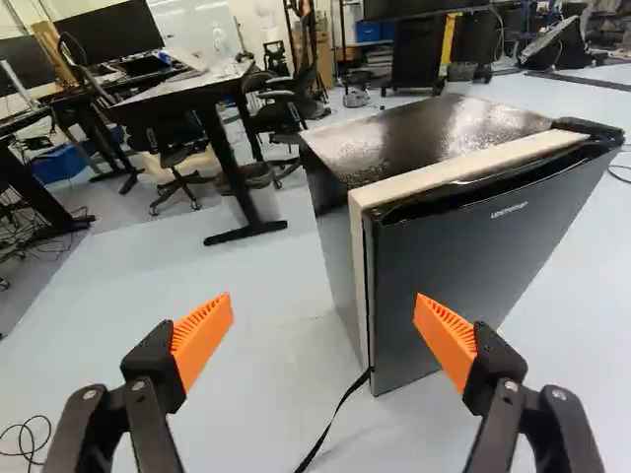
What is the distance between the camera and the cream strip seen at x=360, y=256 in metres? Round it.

0.41

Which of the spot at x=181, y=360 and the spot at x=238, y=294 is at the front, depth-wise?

spot at x=181, y=360

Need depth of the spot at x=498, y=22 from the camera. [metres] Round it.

3.35

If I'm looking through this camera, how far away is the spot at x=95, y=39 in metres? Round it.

1.23

